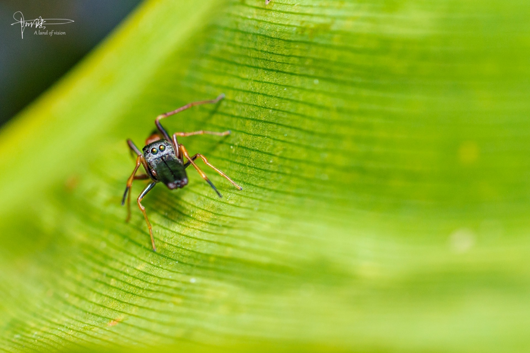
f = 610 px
Q: Depth to the spider, please.
Options: 4 in | 7 in | 2 in
A: 2 in
Q: Depth to the surface at (100, 176), please.
Options: 4 in | 2 in
A: 2 in
Q: Depth to the surface at (26, 142), please.
Options: 4 in | 2 in
A: 2 in
Q: Say whether the surface at (427, 155) is located less than 2.9 in from the camera that shot this.
Options: No | Yes
A: Yes
Q: Checking: how far is the surface at (100, 176) from the surface at (427, 155)?
Options: 1 in | 2 in
A: 1 in
